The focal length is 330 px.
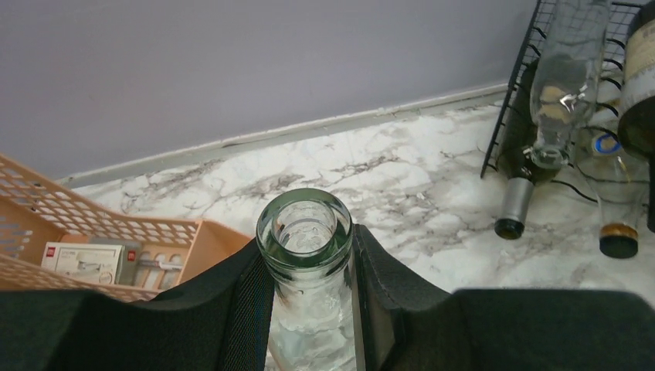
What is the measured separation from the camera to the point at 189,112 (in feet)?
1.677

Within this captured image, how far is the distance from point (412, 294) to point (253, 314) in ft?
0.149

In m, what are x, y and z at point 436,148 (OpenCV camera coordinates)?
(0.156, -0.061, 0.495)

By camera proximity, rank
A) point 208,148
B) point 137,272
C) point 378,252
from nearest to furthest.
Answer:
1. point 378,252
2. point 137,272
3. point 208,148

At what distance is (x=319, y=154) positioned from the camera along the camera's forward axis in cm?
51.9

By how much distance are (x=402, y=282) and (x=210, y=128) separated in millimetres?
524

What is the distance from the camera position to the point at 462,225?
422 mm

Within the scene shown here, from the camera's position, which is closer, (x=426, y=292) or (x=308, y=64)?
(x=426, y=292)

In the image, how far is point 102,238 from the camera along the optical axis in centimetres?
44.4

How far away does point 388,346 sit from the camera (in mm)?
62

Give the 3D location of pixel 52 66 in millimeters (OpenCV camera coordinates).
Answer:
(-352, -156, 418)

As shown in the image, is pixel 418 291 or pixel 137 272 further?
pixel 137 272

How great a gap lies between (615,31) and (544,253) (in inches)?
10.74

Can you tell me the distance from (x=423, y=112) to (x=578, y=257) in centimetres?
29.0

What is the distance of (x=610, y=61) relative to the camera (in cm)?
38.0

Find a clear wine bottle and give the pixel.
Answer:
(303, 228)

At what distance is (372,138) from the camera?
522 mm

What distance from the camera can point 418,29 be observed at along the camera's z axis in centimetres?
45.3
